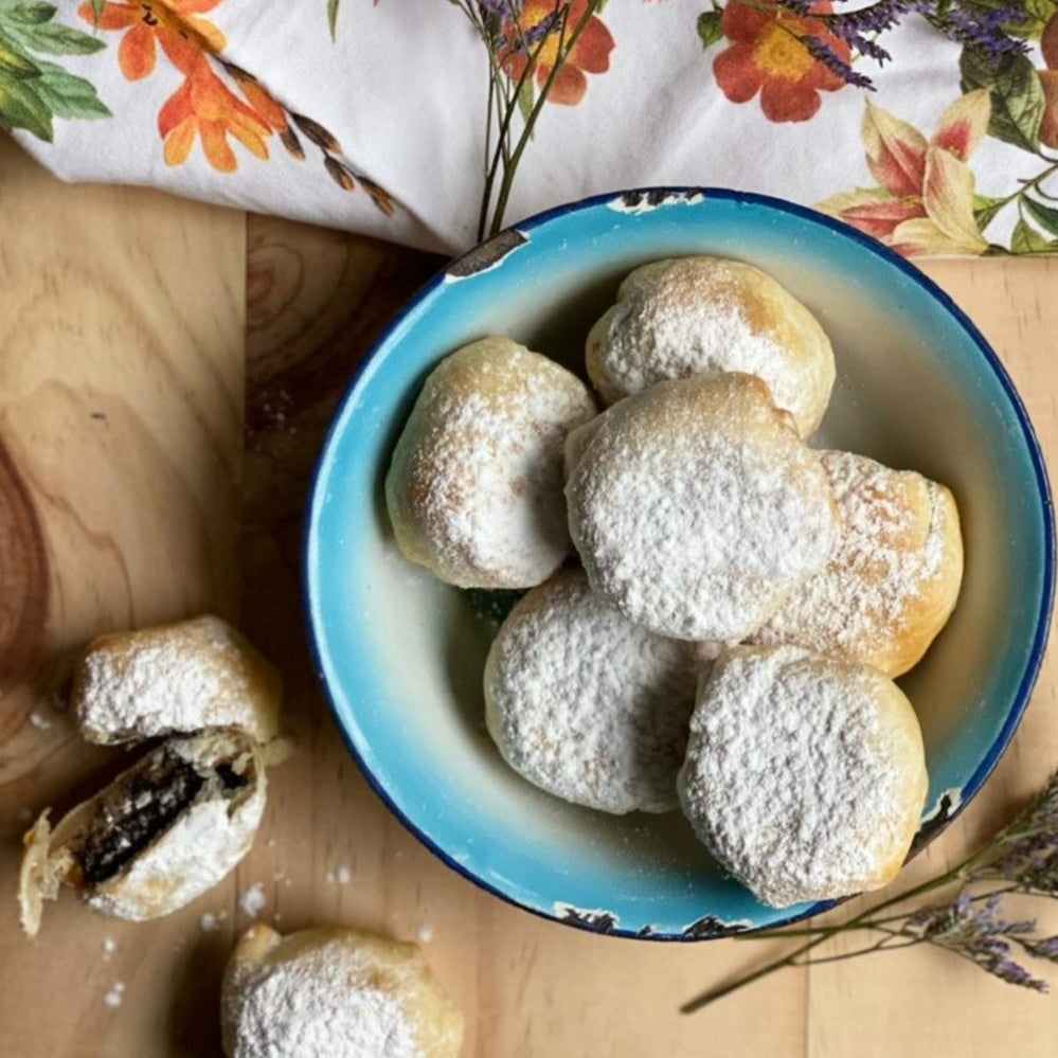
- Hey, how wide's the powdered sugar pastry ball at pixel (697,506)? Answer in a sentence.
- In reality, the powdered sugar pastry ball at pixel (697,506) is 2.2 inches wide.
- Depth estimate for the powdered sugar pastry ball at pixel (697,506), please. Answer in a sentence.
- Measured from the camera, the powdered sugar pastry ball at pixel (697,506) is 18.9 inches away.
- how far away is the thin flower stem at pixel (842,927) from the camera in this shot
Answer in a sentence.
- Relative to the camera, the thin flower stem at pixel (842,927) sits at a depth of 21.9 inches.
